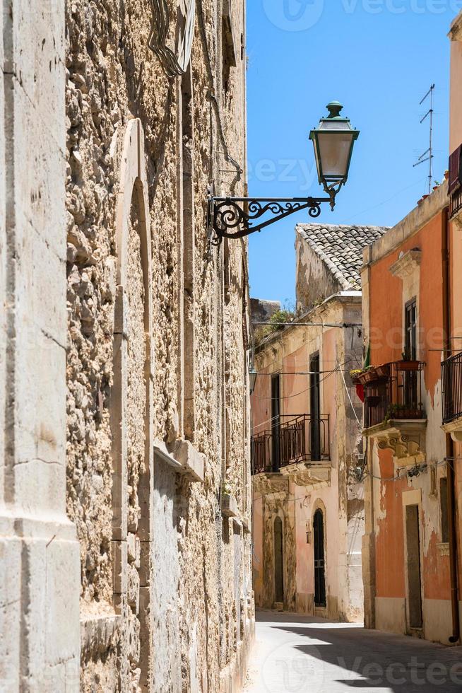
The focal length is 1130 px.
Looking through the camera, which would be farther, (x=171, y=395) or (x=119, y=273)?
(x=171, y=395)

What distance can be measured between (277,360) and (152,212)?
29.2 metres

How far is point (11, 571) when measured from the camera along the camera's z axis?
2131 millimetres

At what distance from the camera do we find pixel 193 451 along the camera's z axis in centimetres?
616

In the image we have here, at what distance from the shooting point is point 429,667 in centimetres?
1434

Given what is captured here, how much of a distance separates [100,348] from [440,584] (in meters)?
17.0

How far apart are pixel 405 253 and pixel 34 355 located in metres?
19.9

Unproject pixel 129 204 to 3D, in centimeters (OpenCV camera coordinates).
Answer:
(-39, -54, 432)

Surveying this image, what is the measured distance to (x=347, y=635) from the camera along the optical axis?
21172 millimetres

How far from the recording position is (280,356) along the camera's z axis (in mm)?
34156

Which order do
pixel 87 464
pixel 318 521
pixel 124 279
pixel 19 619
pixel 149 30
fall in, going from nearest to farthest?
pixel 19 619 → pixel 87 464 → pixel 124 279 → pixel 149 30 → pixel 318 521

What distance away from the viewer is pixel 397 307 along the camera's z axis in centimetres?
2308

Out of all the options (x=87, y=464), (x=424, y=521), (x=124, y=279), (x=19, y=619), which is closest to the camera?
(x=19, y=619)

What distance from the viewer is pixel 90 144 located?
3584 mm

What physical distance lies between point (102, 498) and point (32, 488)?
4.33ft

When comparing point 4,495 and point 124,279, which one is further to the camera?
point 124,279

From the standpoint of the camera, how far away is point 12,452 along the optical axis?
223cm

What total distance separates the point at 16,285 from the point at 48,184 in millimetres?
428

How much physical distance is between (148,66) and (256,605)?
30596 millimetres

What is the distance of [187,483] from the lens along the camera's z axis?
639 centimetres

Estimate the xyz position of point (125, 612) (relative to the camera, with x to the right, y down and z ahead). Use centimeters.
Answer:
(-36, 91, 388)

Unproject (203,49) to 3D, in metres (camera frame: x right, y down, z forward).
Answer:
(-0.20, -2.20, 8.35)
